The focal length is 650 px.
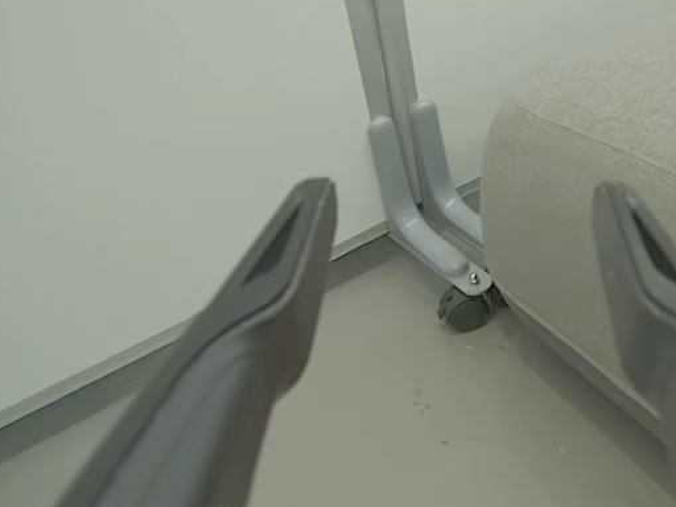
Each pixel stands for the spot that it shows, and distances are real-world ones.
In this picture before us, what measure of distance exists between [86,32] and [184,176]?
0.610 ft

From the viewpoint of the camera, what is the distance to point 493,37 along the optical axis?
87.1 centimetres

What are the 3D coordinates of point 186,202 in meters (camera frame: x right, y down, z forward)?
(-0.172, -0.061, 0.786)

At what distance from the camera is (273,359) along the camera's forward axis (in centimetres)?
8.4

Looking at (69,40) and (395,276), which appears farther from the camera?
(395,276)

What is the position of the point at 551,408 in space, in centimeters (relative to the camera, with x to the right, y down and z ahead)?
(23.2, 17.0, 70.3)

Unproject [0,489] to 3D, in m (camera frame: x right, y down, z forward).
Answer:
(-0.368, 0.257, 0.808)

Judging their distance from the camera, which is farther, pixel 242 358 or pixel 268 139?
pixel 268 139

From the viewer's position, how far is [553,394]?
28.16 inches

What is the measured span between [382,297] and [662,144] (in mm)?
501

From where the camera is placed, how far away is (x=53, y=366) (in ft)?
2.634

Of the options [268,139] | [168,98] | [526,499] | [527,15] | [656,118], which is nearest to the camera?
[656,118]

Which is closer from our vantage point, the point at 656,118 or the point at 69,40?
the point at 656,118

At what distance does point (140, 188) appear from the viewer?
29.70 inches

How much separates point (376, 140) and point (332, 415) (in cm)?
34.4

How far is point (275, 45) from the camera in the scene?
0.746 meters

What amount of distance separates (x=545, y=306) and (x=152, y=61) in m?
0.478

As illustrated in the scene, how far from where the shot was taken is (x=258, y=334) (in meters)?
0.081

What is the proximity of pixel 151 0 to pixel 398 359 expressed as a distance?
492mm

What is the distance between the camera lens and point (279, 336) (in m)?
0.084

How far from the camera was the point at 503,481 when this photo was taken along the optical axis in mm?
654

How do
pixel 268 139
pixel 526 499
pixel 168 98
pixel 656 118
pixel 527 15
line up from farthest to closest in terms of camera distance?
pixel 527 15, pixel 268 139, pixel 168 98, pixel 526 499, pixel 656 118

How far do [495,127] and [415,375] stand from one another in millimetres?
319
